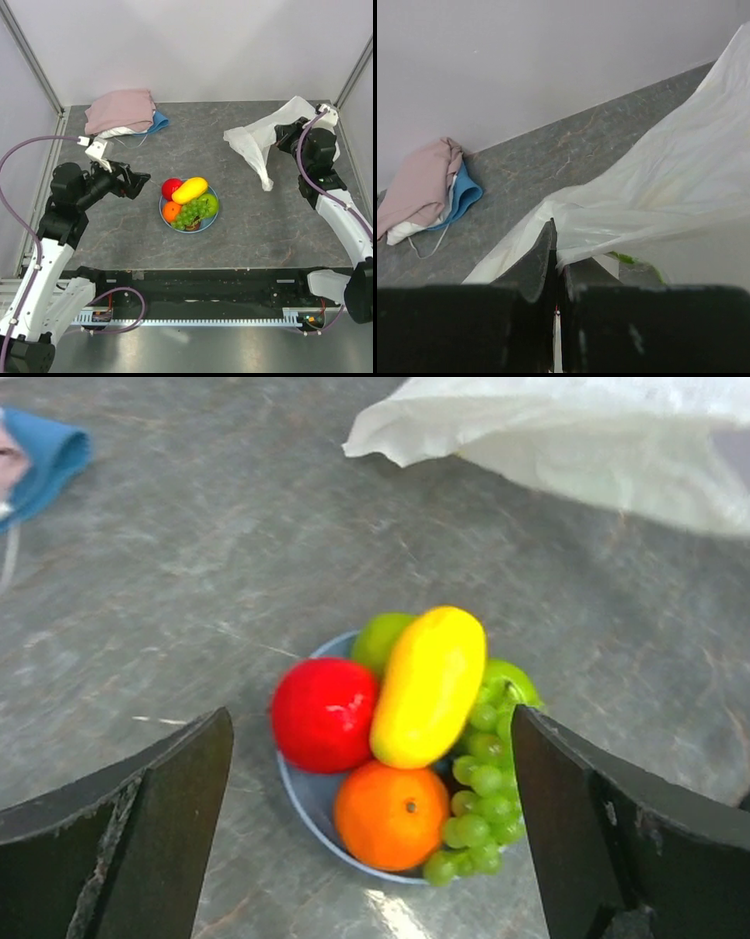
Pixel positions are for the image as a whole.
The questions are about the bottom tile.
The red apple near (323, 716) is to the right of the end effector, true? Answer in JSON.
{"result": false}
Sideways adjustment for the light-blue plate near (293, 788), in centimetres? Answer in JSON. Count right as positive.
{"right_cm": -5.5}
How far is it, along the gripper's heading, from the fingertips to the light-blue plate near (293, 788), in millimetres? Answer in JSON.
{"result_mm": 90}
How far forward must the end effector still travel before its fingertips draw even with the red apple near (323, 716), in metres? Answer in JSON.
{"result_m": 0.111}
